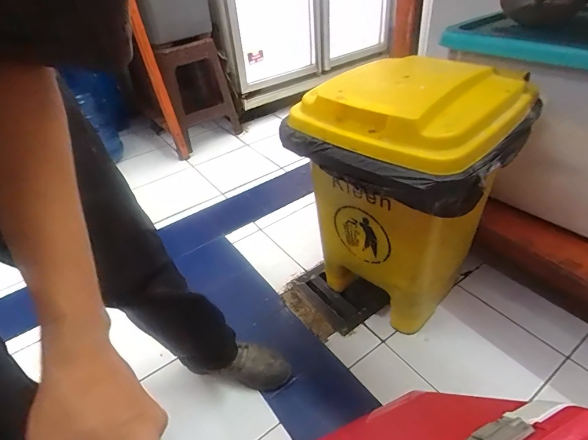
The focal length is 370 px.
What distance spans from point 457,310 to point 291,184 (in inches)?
33.68

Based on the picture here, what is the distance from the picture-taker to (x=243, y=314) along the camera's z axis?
1.083 meters

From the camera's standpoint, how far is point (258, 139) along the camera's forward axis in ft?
6.232

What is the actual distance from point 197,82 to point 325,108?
3.988ft

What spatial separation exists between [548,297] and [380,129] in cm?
80.0

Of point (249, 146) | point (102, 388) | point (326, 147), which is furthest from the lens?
point (249, 146)

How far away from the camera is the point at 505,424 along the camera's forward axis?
1.230 ft

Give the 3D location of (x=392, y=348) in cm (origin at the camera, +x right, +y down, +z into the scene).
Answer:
(25.7, 33.5, 97.2)

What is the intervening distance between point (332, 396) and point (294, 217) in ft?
1.944

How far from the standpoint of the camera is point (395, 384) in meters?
0.891

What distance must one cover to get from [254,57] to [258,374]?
5.688ft

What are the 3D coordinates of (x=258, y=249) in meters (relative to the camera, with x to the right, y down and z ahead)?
(-0.125, 0.107, 1.329)

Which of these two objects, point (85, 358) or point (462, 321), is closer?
point (85, 358)

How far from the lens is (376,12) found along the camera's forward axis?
2001 mm

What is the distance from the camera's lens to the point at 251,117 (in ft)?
6.550

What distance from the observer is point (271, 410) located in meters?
0.854

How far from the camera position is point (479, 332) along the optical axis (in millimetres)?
1020

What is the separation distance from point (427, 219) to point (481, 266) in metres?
0.565

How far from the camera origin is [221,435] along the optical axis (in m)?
0.850

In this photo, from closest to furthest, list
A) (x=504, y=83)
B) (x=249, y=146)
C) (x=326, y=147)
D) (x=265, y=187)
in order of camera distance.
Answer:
(x=326, y=147)
(x=504, y=83)
(x=265, y=187)
(x=249, y=146)

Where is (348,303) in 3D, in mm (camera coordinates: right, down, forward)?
(157, 240, 1075)

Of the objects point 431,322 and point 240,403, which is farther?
point 431,322

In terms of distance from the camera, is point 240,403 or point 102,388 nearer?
point 102,388
